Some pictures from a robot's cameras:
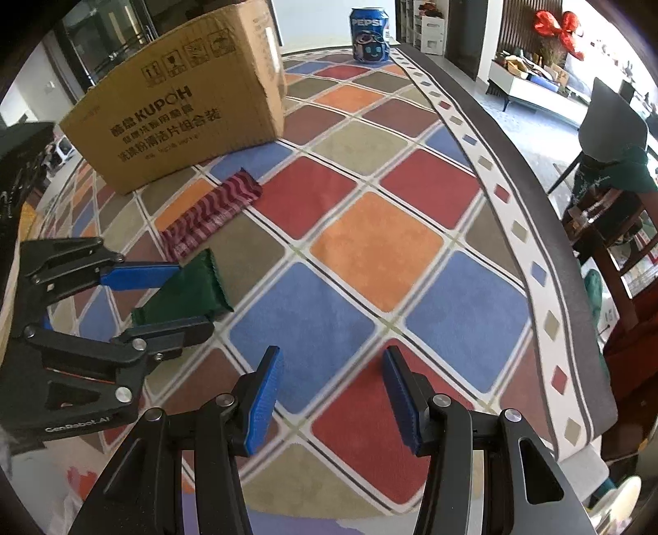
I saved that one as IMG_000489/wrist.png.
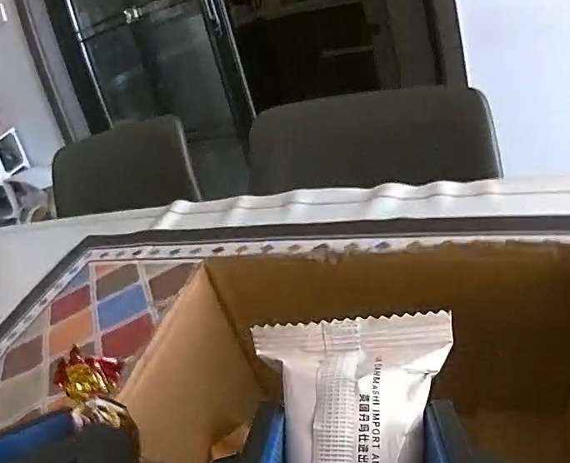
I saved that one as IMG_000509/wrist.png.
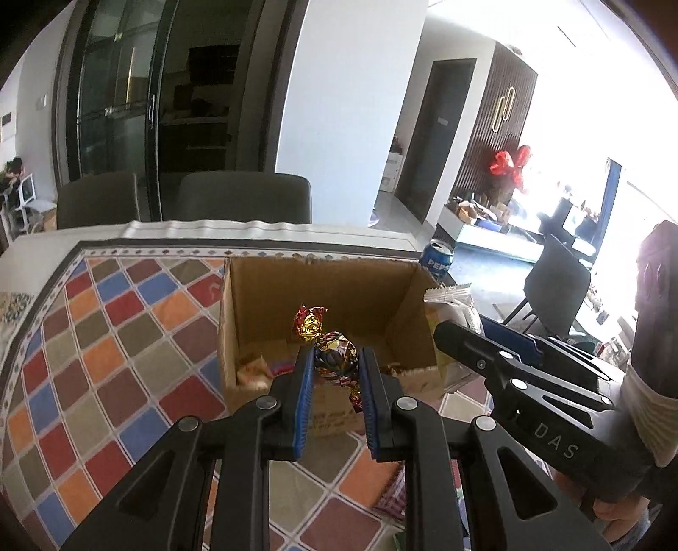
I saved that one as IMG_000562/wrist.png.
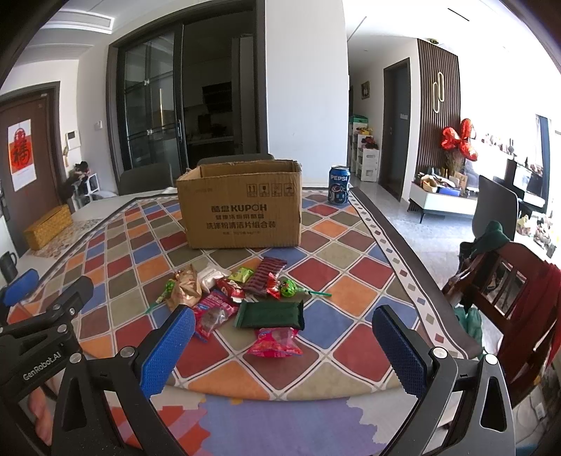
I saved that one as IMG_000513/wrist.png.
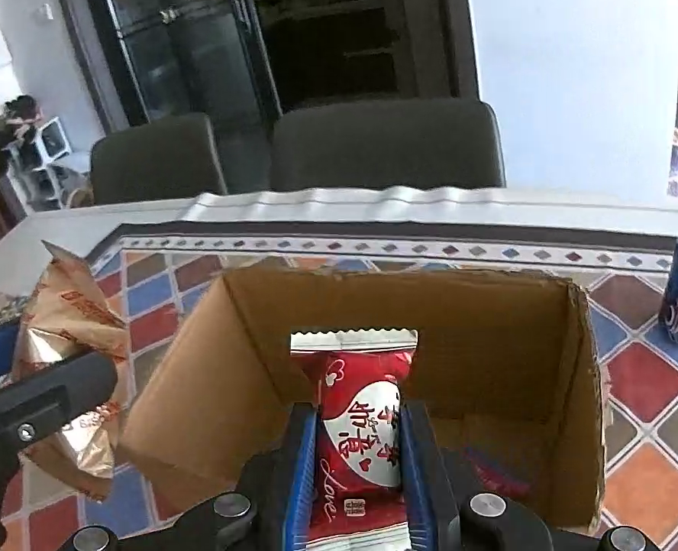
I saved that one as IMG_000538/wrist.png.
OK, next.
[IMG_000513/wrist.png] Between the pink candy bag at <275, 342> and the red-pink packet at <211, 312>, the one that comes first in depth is the pink candy bag.
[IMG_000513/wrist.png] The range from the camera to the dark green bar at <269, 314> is 0.274 m.
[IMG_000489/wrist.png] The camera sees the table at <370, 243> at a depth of 0.160 m.
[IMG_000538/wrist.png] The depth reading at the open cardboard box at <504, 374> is 0.294 m.
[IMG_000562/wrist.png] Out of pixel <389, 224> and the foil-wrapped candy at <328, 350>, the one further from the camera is pixel <389, 224>.
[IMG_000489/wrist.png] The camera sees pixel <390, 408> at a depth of 0.116 m.
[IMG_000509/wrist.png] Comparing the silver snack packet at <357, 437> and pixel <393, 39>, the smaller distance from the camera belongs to the silver snack packet at <357, 437>.
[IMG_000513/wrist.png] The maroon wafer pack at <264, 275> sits 0.346 m from the camera.
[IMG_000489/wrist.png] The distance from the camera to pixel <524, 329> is 0.123 m.
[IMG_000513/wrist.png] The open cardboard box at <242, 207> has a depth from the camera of 0.376 m.
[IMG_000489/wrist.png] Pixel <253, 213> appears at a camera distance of 0.182 m.
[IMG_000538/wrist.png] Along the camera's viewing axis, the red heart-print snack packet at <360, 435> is 0.102 m out.
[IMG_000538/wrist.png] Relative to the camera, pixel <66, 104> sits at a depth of 1.797 m.
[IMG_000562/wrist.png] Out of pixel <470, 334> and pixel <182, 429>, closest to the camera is pixel <182, 429>.
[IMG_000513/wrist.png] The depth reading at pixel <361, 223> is 0.519 m.
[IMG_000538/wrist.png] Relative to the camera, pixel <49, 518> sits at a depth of 0.340 m.
